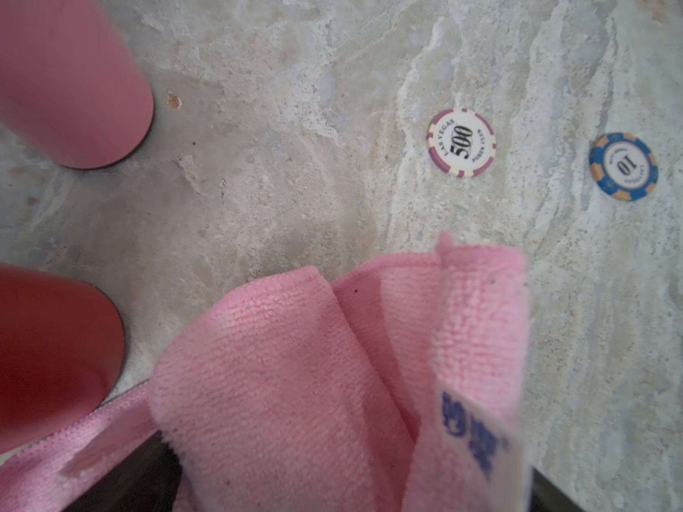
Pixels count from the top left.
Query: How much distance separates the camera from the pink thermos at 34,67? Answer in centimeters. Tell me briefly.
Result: Around 9.6 centimeters.
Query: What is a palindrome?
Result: A palindrome is a word or phrase that reads the same forwards and backwards.
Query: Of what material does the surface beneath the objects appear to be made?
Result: Stone or stone-like tile
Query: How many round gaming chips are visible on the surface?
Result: Two chips
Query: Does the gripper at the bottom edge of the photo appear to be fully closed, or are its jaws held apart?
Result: The jaws appear to be held apart, with pink fabric between them.
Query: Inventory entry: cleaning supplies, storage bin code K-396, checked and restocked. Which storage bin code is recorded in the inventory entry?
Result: K-396
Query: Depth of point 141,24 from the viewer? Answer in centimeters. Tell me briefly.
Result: Looks like 17.4 centimeters.
